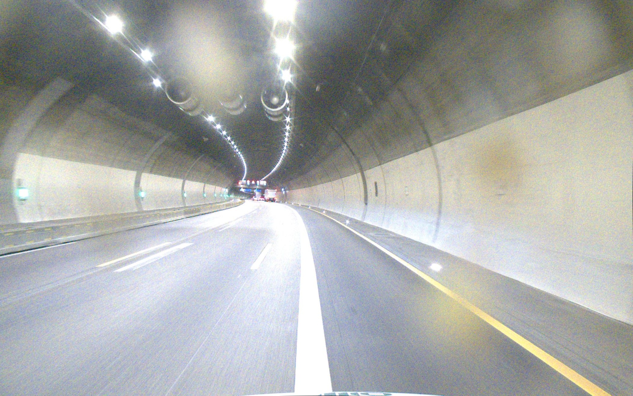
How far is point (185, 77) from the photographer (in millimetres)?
28361

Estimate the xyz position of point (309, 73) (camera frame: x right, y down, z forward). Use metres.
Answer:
(-0.58, -5.35, 24.72)

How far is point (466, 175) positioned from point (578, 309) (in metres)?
6.93

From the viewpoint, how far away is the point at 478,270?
10.7m

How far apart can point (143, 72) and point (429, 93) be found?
17544 millimetres

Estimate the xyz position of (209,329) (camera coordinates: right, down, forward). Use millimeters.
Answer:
(-1309, 1496, 6217)

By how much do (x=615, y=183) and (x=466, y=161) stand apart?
645 cm

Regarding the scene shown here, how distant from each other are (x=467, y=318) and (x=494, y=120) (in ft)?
18.5

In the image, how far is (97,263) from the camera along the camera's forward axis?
12018 mm

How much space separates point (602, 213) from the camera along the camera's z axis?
7.66 metres

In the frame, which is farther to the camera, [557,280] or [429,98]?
[429,98]

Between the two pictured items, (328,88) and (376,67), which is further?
(328,88)

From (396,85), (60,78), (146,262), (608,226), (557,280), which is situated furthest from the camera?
(60,78)

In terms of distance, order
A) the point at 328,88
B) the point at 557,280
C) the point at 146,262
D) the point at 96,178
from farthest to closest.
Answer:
1. the point at 96,178
2. the point at 328,88
3. the point at 146,262
4. the point at 557,280

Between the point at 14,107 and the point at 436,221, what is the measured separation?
16.9 metres

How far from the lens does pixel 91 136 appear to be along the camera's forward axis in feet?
97.6

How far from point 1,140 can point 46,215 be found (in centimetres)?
541

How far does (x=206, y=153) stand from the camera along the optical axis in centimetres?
6295

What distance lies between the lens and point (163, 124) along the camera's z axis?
38649mm

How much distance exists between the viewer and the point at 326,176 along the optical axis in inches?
2322

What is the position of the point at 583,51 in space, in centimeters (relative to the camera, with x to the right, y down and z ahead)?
(360, -188, 733)

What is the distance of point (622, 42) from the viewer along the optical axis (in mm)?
6473

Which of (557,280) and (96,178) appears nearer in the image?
(557,280)
